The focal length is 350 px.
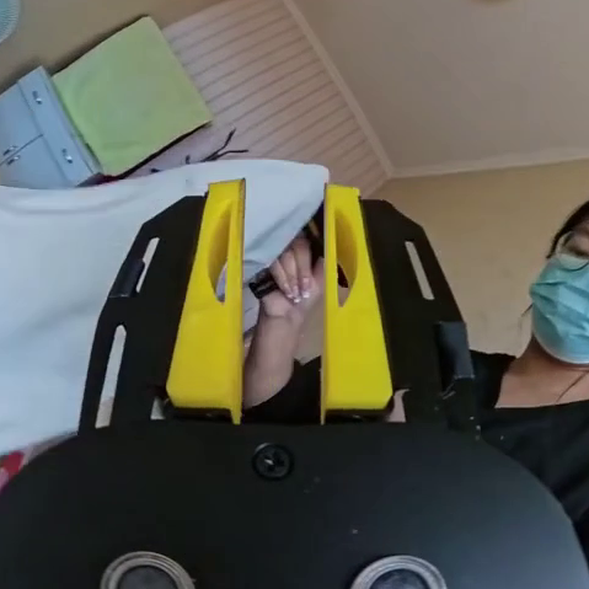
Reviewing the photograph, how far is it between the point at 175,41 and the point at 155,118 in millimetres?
743

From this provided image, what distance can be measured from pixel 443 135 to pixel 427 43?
69.0 cm

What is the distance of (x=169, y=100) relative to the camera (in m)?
1.859

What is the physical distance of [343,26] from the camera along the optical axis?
78.53 inches

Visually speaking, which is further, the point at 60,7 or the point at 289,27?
the point at 289,27

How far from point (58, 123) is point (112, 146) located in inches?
14.78

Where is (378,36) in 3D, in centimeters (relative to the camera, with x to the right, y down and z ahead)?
(59.3, -169.0, 184.5)

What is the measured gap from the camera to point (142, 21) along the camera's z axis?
1.614 m

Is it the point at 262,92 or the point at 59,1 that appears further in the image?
the point at 262,92

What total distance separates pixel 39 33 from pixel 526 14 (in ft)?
8.363

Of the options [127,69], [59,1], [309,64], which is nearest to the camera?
[59,1]

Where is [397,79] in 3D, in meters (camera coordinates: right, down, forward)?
(0.757, -1.469, 2.052)

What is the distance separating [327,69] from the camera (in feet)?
8.019

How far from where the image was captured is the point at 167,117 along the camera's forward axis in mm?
1894

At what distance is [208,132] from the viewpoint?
2.229m

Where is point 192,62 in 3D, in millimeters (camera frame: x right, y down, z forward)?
(-767, -1653, 2070)

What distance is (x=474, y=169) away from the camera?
84.22 inches

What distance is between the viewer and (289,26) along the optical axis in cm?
223.3

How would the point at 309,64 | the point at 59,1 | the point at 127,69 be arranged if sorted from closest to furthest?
the point at 59,1 < the point at 127,69 < the point at 309,64

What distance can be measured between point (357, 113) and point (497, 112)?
4.285 ft

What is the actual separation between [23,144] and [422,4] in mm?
2507

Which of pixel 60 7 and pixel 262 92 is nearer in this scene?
pixel 60 7

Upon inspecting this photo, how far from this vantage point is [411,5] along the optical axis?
147.2 cm
